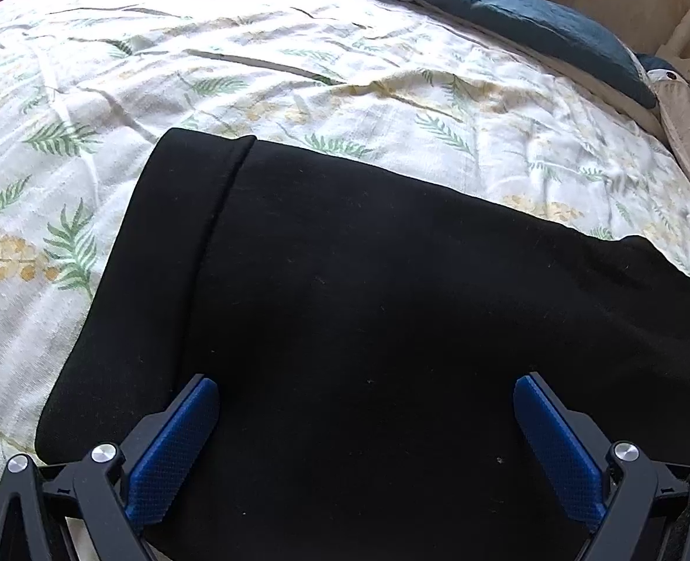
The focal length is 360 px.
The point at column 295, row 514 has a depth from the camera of 89mm.
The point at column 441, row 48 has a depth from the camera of 390mm.
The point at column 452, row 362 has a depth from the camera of 118mm.
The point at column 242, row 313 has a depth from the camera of 114mm.
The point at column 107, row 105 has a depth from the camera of 174mm.
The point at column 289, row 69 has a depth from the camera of 251mm.
